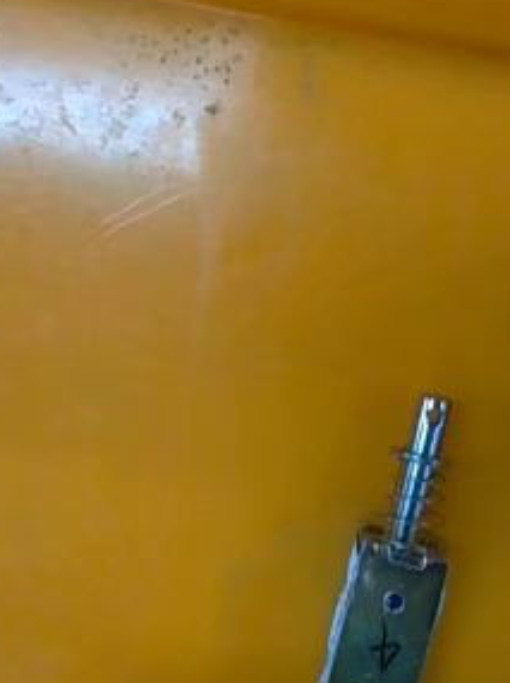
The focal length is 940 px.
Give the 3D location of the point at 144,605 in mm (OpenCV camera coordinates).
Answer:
(-18, 44, 155)

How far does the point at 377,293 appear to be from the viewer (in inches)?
5.88

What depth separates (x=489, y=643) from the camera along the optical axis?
153mm

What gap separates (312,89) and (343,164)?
0.012 meters

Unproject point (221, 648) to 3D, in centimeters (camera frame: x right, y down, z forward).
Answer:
(-0.6, 5.1, 15.5)

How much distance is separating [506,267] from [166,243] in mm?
53

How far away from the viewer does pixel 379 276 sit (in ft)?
0.490

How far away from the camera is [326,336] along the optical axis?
150 millimetres

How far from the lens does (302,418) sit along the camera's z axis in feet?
0.497

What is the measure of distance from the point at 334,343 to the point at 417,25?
0.049 m

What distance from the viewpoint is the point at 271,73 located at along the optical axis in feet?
0.485

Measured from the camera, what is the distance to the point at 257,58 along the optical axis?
0.485 feet

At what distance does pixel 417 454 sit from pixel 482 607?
0.030m

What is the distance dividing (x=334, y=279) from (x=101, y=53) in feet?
0.167

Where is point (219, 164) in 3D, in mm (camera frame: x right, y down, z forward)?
(-6, -28, 149)

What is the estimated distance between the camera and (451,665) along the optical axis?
0.153m

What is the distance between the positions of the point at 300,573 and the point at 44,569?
0.043m

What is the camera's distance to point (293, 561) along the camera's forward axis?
0.153 m
